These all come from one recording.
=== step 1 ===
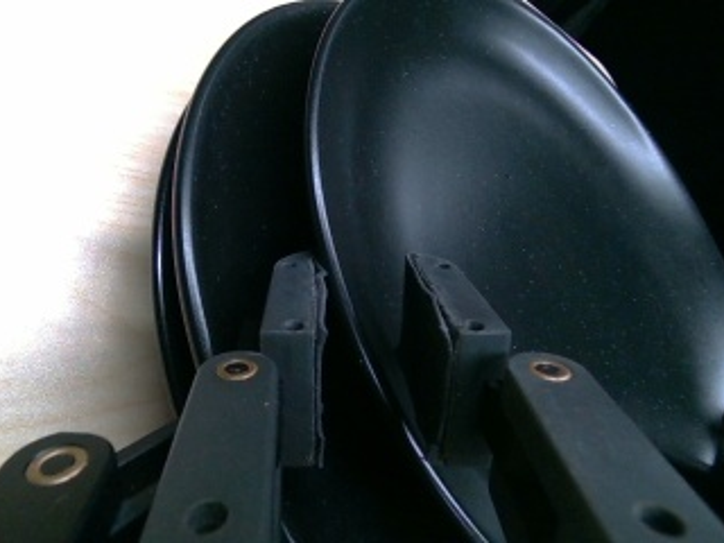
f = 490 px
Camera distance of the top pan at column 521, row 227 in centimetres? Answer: 19.2cm
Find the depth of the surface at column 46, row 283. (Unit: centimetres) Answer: 10.4cm
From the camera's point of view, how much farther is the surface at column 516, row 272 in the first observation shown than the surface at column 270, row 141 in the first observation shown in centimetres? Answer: 6.1cm
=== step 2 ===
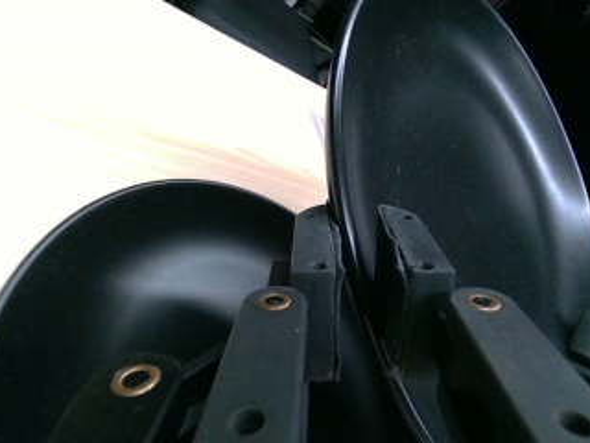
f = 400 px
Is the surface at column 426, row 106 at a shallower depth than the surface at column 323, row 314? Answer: no
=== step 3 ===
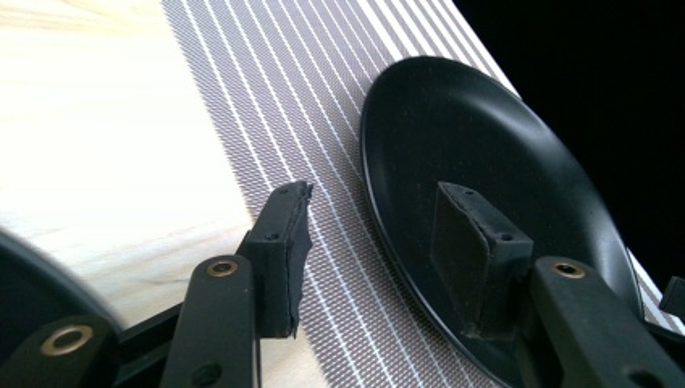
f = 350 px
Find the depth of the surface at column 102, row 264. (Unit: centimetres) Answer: 11.6cm
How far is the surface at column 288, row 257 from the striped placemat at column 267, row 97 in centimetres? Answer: 12.7cm
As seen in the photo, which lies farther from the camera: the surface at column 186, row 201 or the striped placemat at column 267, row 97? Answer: the striped placemat at column 267, row 97
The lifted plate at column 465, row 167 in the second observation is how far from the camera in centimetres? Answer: 19.5cm
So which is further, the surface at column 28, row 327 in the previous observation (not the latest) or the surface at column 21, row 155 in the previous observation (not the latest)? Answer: the surface at column 21, row 155 in the previous observation (not the latest)
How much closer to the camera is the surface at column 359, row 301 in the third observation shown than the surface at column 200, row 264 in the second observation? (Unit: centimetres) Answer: 6.2cm
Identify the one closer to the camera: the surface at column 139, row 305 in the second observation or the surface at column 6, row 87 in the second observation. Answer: the surface at column 139, row 305 in the second observation
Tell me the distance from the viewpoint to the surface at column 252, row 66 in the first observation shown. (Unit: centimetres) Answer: 12.4cm
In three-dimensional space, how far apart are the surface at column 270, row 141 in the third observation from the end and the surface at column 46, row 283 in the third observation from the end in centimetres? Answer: 6.2cm
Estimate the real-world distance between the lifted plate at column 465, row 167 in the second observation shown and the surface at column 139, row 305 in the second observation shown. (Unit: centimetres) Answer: 16.9cm
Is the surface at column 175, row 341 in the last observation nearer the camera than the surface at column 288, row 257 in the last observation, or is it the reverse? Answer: the surface at column 175, row 341 in the last observation
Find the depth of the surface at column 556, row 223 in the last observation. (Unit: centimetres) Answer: 24.5cm
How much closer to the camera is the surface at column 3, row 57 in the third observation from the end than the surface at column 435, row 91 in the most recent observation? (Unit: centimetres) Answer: 12.1cm
